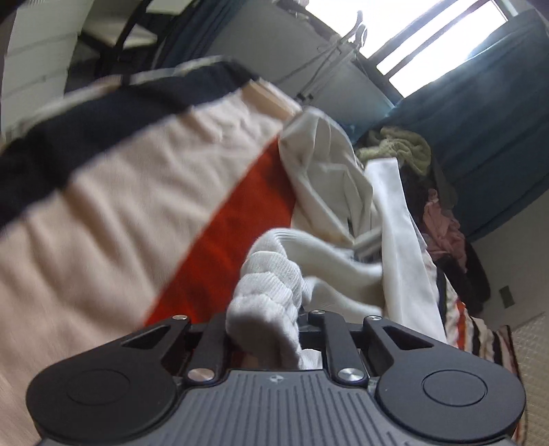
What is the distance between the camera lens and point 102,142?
7.69 inches

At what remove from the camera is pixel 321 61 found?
1.29 metres

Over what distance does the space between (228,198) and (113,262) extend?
0.510ft

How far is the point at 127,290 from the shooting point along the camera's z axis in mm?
161

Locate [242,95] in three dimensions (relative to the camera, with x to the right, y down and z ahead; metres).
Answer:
(-0.069, -0.283, 0.445)

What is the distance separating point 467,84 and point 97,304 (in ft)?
6.56

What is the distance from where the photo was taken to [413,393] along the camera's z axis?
0.172 feet

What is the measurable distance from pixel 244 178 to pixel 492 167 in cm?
210.0

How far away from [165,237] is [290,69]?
1.68 m

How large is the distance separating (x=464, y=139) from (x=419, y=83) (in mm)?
513

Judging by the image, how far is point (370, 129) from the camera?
1.47m

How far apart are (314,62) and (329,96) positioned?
267mm

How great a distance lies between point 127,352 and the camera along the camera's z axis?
0.223 ft

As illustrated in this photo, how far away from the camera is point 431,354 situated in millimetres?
67

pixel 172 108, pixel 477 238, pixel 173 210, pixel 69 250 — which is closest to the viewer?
pixel 69 250

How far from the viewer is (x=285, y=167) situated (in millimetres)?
409

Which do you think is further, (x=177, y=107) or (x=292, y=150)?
(x=292, y=150)

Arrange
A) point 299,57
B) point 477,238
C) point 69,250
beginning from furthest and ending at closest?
point 477,238, point 299,57, point 69,250

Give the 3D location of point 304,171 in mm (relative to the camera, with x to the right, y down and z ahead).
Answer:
(45, -114, 415)

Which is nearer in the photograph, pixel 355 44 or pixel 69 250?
pixel 69 250

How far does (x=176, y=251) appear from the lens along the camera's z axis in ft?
0.69

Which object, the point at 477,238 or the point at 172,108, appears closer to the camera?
the point at 172,108

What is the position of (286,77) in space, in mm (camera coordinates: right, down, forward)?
(57, -1015, 1380)
